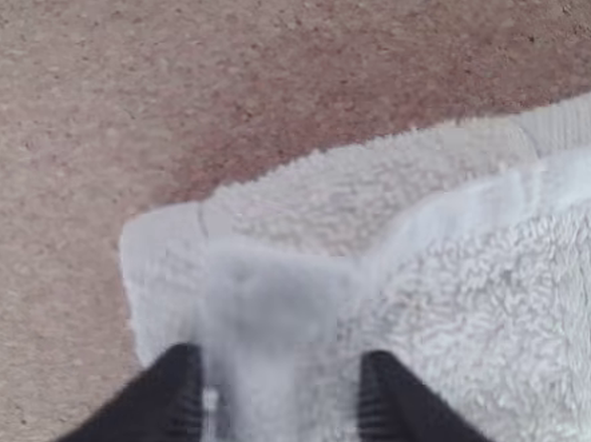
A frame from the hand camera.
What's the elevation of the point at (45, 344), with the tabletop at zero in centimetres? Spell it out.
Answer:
Zero centimetres
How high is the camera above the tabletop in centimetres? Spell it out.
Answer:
Thirteen centimetres
